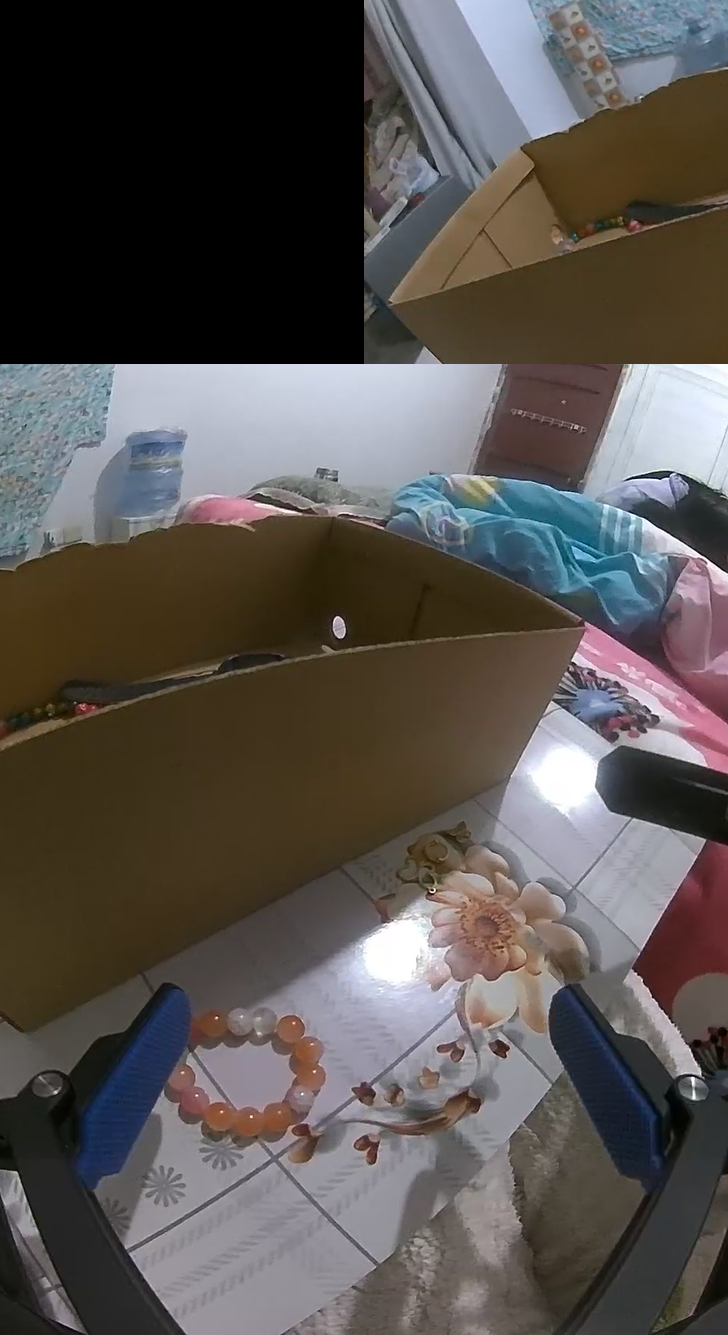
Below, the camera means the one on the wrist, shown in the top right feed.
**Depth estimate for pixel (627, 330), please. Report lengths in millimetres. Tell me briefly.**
From where the picture was taken, pixel (627, 330) is about 186 mm away.

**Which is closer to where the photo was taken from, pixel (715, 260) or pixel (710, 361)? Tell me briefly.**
Between pixel (715, 260) and pixel (710, 361), the lens is nearest to pixel (715, 260).

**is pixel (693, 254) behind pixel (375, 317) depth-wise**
no

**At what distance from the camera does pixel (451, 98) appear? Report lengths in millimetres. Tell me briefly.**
The camera sees pixel (451, 98) at a depth of 2005 mm.

